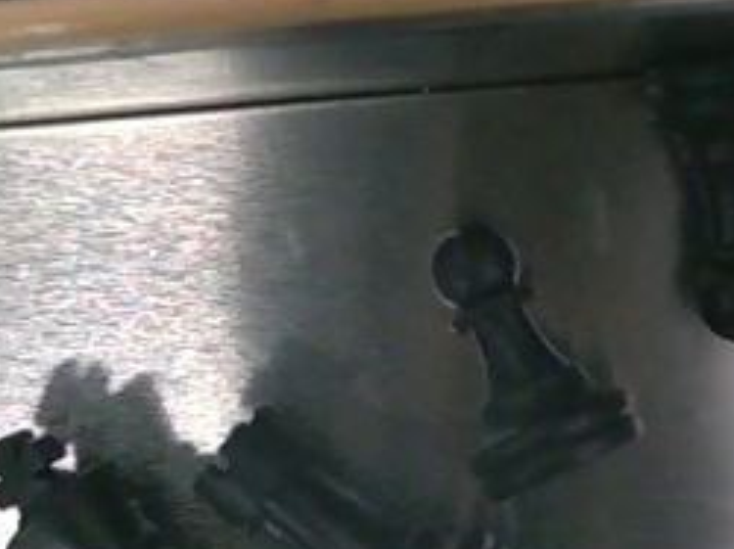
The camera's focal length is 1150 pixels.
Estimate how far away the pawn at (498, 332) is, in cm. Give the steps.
Real span ≈ 2.4 cm
Edges: (450, 236), (567, 470)
Apparent span = sqrt((567 - 450)^2 + (470 - 236)^2) = 262 px
Depth = focal length * real span / apparent span = 1150 * 2.4 / 262 = 10.5 cm
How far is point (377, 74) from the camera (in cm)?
10.7
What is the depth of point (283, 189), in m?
0.111
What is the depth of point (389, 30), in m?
0.060
